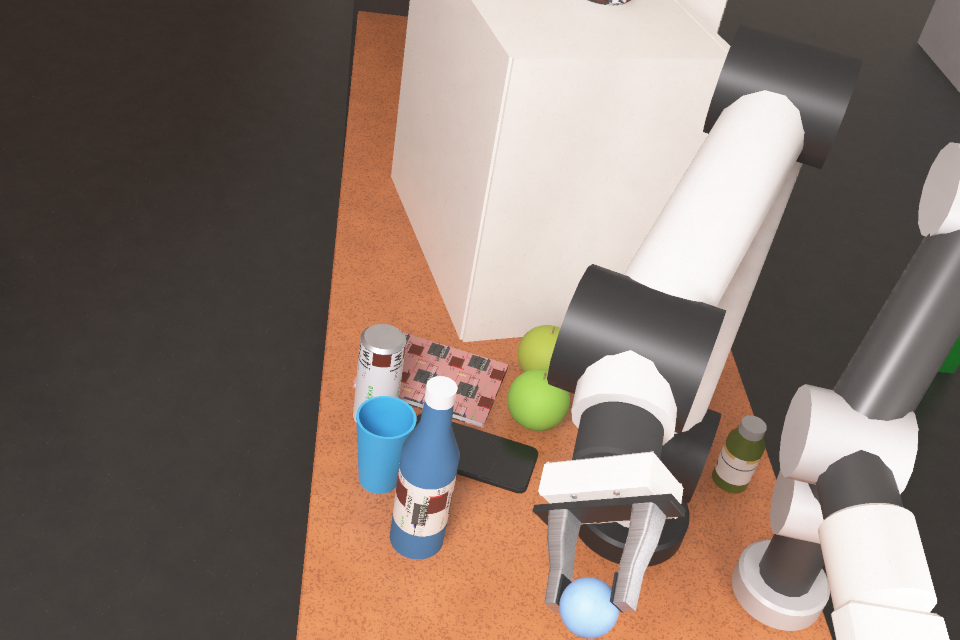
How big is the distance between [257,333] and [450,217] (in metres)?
1.064

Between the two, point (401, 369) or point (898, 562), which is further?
point (401, 369)

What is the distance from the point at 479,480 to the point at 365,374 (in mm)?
184

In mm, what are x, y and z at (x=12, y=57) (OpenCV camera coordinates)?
(-1411, -792, 3153)

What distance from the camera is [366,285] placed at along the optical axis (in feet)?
4.882

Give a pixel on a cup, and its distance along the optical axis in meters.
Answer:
(379, 449), 1.139 meters

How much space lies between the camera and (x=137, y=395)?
2.164m

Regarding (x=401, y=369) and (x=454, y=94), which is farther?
(x=454, y=94)

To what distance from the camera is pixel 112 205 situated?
2.655 meters

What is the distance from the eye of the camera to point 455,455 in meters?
1.058

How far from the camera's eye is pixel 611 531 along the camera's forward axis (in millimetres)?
1159

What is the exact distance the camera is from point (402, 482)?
1076 mm

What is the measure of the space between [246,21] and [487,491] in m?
2.764

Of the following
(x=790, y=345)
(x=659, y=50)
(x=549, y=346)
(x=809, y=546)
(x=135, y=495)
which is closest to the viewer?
(x=809, y=546)

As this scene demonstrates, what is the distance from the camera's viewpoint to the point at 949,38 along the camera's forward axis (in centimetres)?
407.8

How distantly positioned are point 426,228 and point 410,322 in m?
0.172

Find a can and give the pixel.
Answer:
(379, 363)

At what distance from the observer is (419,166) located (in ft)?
5.083

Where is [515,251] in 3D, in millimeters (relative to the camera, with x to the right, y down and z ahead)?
(46, -88, 1345)
